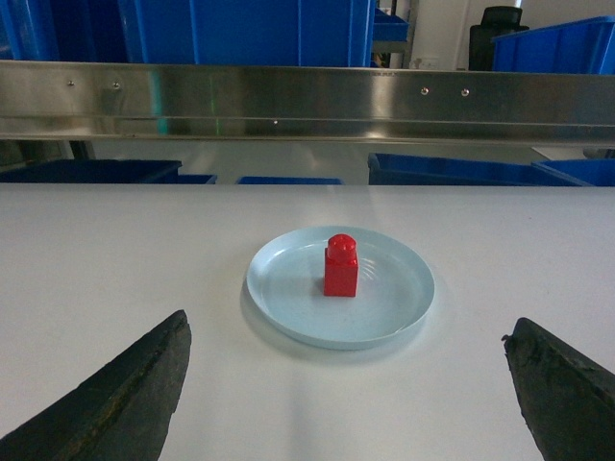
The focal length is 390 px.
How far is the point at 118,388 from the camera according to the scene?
7.0cm

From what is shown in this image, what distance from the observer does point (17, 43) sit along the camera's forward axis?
1.526 ft

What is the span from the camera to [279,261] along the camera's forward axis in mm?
413

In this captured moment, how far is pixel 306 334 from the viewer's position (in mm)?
311

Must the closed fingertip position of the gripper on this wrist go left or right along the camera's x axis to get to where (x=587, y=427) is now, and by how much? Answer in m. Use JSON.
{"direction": "right", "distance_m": 0.044}

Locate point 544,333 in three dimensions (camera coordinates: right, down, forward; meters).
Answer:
(0.054, 0.022, 0.088)

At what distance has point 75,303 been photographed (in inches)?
14.28

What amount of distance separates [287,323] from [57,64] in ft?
1.457

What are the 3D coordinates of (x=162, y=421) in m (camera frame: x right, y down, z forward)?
(-0.034, 0.041, 0.086)

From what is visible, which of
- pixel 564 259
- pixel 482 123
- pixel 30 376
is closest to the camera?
pixel 30 376

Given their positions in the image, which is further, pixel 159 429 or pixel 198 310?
pixel 198 310

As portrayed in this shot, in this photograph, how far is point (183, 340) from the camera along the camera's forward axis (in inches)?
3.62

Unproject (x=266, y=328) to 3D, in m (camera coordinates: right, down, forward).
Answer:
(-0.040, 0.079, 0.336)

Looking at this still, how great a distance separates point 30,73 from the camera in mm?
486

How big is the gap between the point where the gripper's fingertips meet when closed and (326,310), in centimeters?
25.8

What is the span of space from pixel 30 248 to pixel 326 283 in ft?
1.143

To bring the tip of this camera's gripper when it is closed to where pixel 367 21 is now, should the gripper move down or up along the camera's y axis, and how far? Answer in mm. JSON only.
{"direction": "up", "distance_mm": 298}

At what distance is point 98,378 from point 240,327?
270mm

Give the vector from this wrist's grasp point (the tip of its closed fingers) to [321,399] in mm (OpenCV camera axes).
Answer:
(-2, 95, 179)

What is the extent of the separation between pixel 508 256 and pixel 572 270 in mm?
67

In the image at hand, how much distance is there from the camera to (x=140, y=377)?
0.242 ft

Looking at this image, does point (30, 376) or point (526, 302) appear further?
point (526, 302)

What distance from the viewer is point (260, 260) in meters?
0.398

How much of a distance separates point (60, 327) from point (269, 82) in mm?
365

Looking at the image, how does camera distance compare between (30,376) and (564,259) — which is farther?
(564,259)

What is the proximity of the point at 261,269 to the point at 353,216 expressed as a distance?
177mm

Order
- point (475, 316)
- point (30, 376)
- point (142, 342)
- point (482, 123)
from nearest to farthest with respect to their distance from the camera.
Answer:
point (142, 342) → point (30, 376) → point (475, 316) → point (482, 123)
